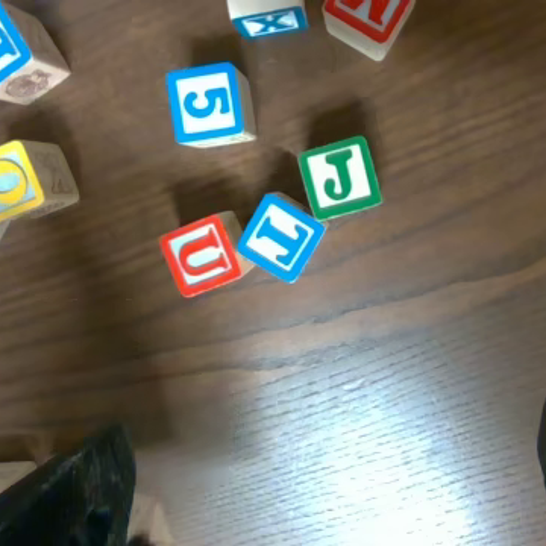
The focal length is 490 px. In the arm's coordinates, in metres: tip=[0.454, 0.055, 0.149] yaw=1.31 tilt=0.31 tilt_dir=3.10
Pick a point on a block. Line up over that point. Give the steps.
Block: pixel (11, 59)
Spot straight below the gripper: (344, 301)
Error right in the image ≈ -0.142 m
Error up in the image ≈ 0.110 m
Image right, in the arm's axes = (cos(yaw), sin(yaw)) = (cos(1.31), sin(1.31)) = (0.258, 0.966)
Image up, in the arm's axes = (-sin(yaw), cos(yaw)) = (-0.966, 0.258)
Move = error right × image right + error up × image up = -0.142 × (0.258, 0.966) + 0.110 × (-0.966, 0.258) = (-0.143, -0.109) m
Goal = tip + move = (0.454, 0.055) + (-0.143, -0.109) = (0.311, -0.054) m
Distance to move = √((-0.143)² + (-0.109)²) = 0.180 m
Lined up already (within 0.02 m)? 0.180 ≥ 0.02, so no
